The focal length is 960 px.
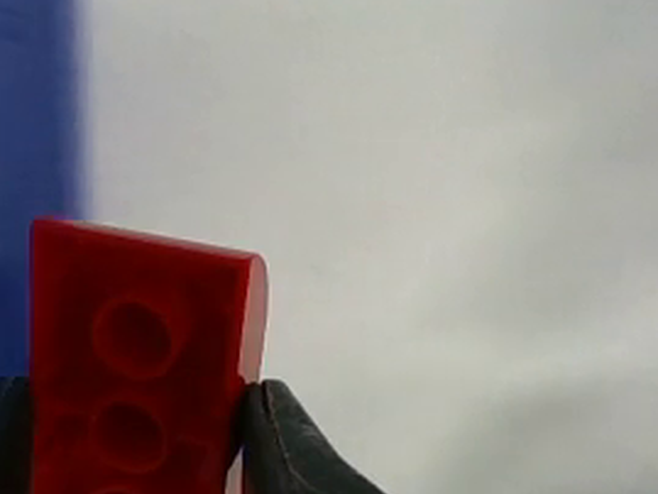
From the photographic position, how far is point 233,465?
5.52 inches

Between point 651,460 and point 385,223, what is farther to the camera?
point 651,460

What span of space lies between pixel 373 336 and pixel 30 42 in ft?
0.649

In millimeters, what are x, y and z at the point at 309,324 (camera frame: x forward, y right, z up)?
(368, -8, -29)

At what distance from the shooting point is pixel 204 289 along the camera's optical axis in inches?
5.04

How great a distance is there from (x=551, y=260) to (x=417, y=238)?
8.1 centimetres

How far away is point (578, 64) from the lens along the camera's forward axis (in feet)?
1.330

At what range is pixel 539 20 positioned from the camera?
1.262 feet

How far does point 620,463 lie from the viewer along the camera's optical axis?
1.736ft

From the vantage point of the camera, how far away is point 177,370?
0.132 meters

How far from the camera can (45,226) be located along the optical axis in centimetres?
13.0

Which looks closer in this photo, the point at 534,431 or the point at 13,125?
the point at 13,125

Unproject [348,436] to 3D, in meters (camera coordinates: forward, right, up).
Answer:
(0.402, 0.007, -0.079)

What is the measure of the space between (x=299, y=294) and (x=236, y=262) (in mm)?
234

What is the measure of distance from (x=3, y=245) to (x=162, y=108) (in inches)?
2.71

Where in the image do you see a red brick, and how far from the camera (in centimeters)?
(135, 429), 13.5 centimeters

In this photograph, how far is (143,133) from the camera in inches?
11.79

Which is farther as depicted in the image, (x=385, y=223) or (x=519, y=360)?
(x=519, y=360)
